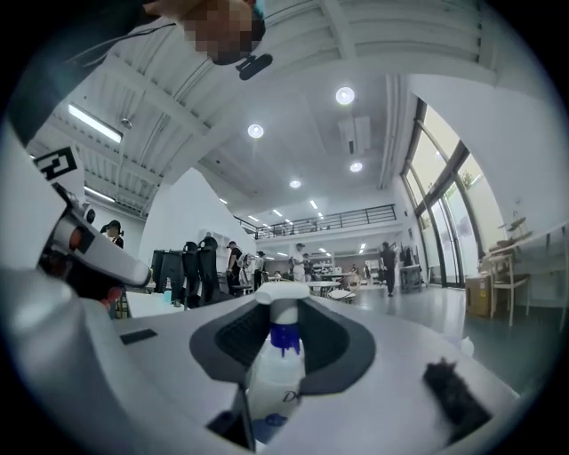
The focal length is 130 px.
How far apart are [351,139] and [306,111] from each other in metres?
1.844

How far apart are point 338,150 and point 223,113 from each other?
4916 millimetres

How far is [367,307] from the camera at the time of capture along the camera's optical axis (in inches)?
92.11

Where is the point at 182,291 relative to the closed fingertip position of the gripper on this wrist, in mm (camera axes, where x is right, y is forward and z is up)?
(-1512, 1406, -851)

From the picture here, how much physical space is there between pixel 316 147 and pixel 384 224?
4.320 m

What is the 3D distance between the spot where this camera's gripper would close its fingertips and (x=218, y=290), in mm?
1420

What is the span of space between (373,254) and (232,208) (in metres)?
8.587

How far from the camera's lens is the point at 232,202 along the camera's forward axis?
8347 millimetres

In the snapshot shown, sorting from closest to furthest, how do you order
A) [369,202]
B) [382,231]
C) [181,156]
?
[181,156], [382,231], [369,202]

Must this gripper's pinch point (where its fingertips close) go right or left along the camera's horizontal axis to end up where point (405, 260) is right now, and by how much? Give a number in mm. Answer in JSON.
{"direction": "right", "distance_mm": 4269}

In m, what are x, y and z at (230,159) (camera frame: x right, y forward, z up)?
(-2.698, 5.520, 3.242)

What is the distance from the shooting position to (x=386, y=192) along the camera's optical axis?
552.8 centimetres

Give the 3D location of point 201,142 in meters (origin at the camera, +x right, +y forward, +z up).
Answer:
(-1.221, 1.479, 1.211)

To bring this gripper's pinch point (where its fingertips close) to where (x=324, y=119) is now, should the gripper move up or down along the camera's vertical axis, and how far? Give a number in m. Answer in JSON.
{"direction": "up", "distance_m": 3.758}

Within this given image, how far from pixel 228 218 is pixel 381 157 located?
658.7 centimetres

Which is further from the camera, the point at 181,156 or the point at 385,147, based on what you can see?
the point at 385,147

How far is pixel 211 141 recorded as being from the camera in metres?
1.466

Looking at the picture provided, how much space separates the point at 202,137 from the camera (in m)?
1.409

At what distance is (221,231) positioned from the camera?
4.101 meters

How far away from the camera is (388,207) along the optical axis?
531.1 centimetres

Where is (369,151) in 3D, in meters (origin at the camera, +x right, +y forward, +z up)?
(3.336, 4.572, 3.211)

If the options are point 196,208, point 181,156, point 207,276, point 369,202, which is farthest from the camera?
point 369,202

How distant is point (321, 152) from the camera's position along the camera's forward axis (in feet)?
16.501

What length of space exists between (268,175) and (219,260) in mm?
4743

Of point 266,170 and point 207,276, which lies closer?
point 207,276

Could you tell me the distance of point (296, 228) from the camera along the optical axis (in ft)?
23.497

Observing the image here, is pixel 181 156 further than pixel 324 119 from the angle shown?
No
